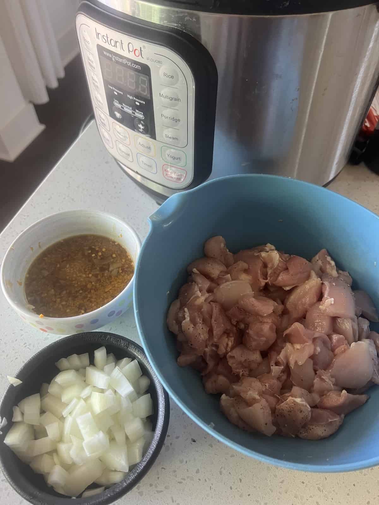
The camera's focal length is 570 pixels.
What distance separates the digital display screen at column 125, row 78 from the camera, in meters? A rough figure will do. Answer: 0.46
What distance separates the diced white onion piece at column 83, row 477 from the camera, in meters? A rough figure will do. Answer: 0.43
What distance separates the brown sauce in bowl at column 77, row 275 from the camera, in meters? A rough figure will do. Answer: 0.53
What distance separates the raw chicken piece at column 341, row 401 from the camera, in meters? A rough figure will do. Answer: 0.42
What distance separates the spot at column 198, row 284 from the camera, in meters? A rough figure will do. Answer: 0.48
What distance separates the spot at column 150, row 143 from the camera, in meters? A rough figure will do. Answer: 0.50
